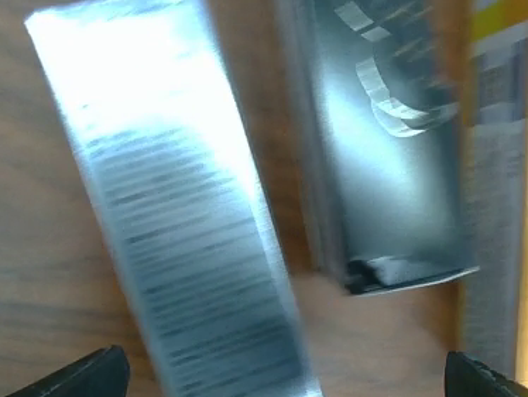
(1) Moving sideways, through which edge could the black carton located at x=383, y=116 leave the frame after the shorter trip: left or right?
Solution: Right
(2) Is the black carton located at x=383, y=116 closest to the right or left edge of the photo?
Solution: Right
